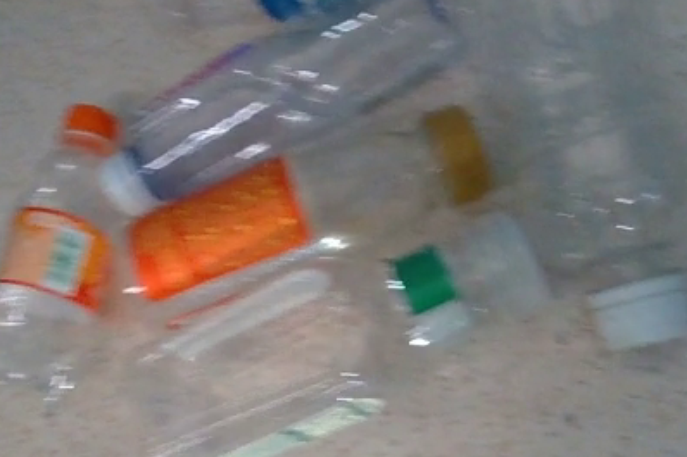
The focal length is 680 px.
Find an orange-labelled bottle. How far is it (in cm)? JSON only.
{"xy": [216, 226], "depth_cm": 27.5}
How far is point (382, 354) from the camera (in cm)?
29.2
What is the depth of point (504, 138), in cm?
29.8
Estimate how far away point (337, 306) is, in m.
0.308
